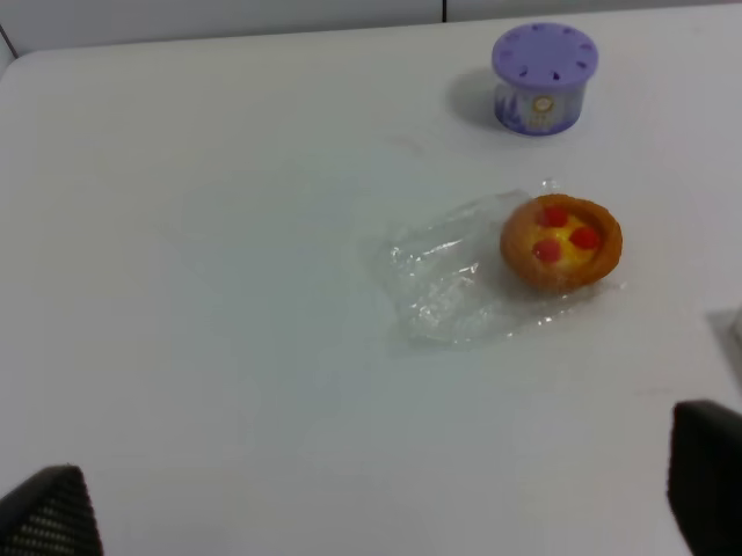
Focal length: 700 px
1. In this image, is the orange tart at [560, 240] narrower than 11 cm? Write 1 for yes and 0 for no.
1
